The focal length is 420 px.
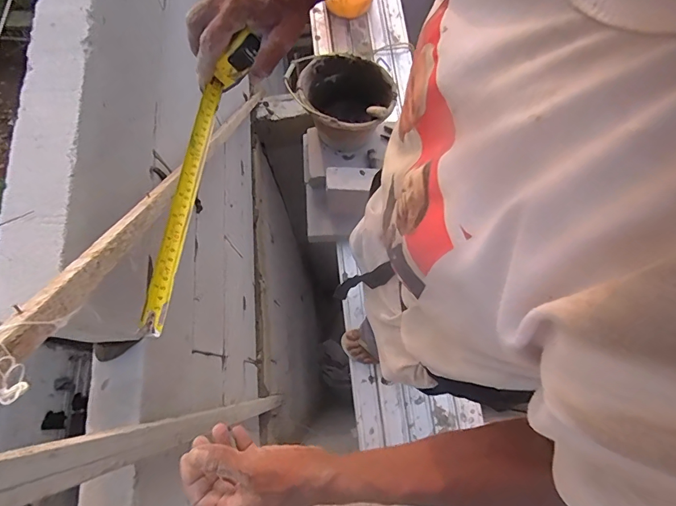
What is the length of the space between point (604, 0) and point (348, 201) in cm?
126.8

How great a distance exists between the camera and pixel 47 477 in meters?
0.340

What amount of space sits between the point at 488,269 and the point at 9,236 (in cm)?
46.8

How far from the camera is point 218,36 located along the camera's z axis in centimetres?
43.7

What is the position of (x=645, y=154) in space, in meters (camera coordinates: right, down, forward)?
(0.099, -0.032, 0.136)

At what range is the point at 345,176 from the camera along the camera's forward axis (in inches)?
48.75

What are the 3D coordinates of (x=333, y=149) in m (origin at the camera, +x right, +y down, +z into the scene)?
(-0.015, -0.340, 1.384)

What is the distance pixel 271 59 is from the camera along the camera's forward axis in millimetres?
462

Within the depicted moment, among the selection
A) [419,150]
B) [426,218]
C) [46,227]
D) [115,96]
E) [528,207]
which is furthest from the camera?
[115,96]

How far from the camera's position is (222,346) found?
3.207 feet

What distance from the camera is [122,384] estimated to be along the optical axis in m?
0.585

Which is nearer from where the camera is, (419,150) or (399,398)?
(419,150)

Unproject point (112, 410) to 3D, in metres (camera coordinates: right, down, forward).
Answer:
(-0.306, 0.214, 0.572)

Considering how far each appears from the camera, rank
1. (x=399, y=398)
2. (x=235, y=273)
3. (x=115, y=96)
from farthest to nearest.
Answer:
1. (x=399, y=398)
2. (x=235, y=273)
3. (x=115, y=96)

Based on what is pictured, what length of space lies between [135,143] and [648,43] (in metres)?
0.624

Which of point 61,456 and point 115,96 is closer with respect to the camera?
point 61,456

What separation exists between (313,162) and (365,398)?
765mm

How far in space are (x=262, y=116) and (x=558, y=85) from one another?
5.142 ft

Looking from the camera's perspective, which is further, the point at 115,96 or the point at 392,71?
the point at 392,71

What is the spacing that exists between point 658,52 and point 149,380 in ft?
2.169

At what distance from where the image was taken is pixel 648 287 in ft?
0.423

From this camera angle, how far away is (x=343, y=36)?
5.263ft

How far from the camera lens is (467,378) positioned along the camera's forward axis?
0.395 m
